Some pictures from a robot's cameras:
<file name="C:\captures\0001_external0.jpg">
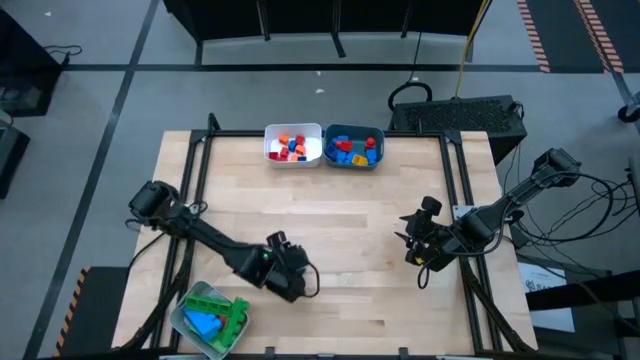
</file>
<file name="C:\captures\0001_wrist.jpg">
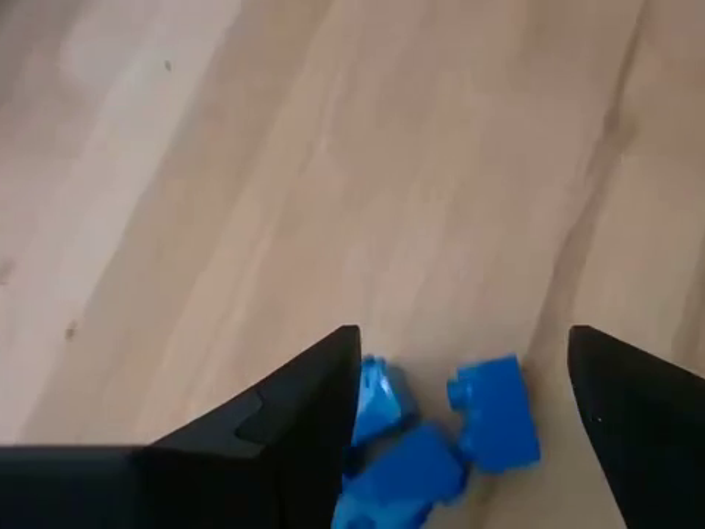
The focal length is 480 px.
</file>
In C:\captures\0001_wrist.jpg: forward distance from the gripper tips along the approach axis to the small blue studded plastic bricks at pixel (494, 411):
0.030 m
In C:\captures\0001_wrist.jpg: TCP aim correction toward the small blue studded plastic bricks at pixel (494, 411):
0.014 m to the right, 0.039 m down
